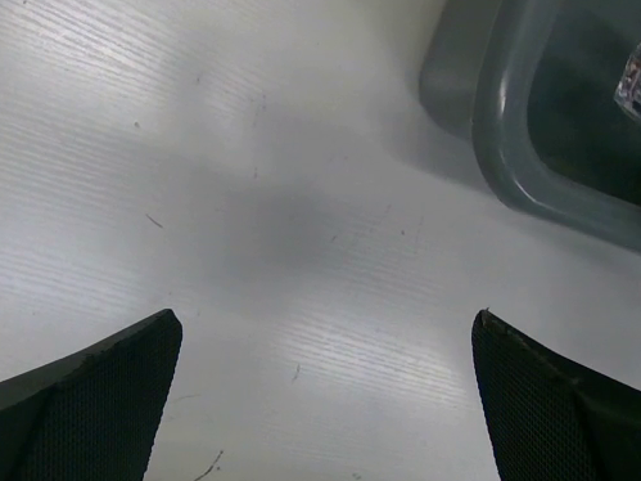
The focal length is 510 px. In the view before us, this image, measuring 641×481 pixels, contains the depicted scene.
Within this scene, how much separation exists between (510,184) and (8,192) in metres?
0.27

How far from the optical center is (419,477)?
0.43 metres

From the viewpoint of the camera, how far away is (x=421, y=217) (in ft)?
1.17

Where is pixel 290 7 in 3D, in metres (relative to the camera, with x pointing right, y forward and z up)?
(-0.017, 0.297, 0.135)

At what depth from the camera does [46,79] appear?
27.9 centimetres

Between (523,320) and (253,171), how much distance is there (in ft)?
0.83

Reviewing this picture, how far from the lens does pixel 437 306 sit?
383 millimetres

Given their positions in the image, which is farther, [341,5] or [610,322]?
[610,322]

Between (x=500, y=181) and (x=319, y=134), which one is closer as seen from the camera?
(x=500, y=181)

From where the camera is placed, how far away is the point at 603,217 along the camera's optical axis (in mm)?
211

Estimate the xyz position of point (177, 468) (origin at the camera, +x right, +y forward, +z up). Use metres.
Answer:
(-0.106, 0.371, -0.169)

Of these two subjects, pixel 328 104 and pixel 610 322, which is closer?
pixel 328 104

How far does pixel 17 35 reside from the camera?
0.887 feet

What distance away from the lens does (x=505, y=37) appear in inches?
7.33

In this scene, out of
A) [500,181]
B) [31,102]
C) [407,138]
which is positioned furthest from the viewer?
[407,138]

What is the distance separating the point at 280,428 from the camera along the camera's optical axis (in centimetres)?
38.2

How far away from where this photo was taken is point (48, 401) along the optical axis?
85 mm

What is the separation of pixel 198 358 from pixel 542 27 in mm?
282

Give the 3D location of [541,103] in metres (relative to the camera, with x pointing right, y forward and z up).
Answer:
(0.155, 0.349, 0.096)

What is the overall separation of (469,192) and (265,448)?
247 millimetres

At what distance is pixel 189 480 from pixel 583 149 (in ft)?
1.26

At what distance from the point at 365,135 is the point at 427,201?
0.216ft

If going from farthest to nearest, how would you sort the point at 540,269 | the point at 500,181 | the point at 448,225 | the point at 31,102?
the point at 540,269 → the point at 448,225 → the point at 31,102 → the point at 500,181
